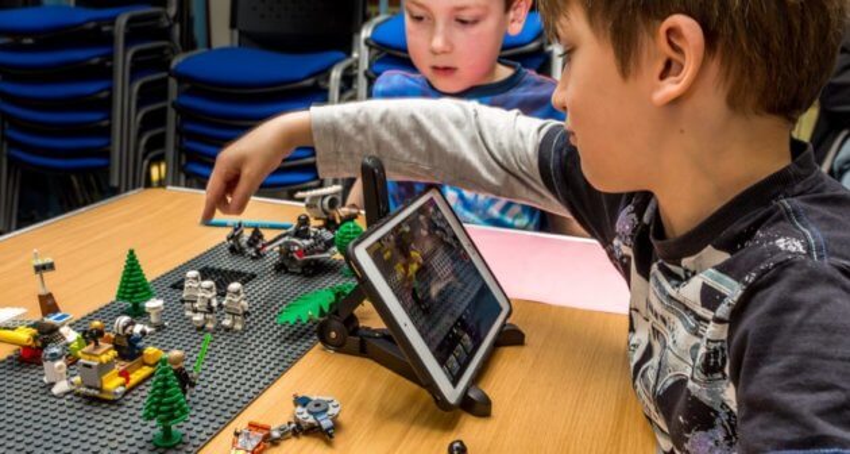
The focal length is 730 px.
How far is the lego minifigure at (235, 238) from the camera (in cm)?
99.8
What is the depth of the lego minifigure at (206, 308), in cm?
80.2
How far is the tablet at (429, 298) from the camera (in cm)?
71.4
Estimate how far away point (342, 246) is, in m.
0.906
